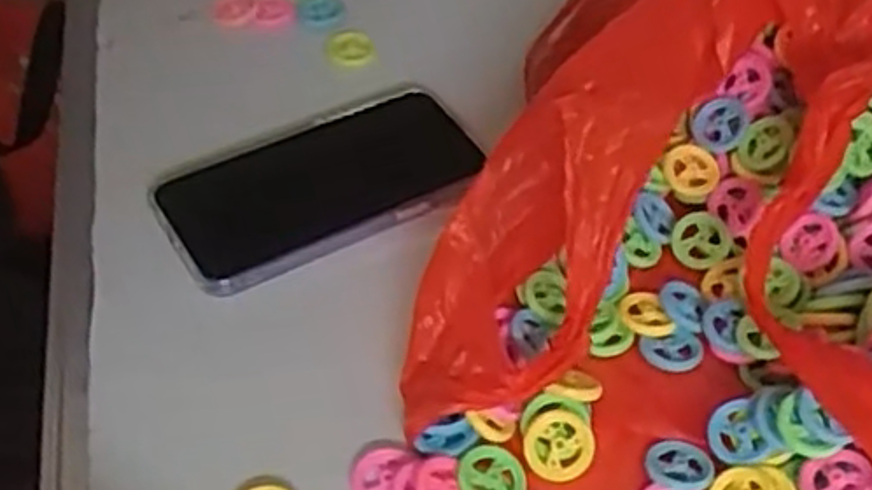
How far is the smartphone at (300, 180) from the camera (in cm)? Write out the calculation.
Edge pixels: (177, 244), (465, 129)
Real span across the view ≈ 15.8 cm
Apparent span = √((465 - 177)² + (244 - 129)²) = 310 px
Focal length ≈ 1010 px
Distance = focal length × real span / apparent span = 1010 × 15.8 / 310 = 51.5 cm
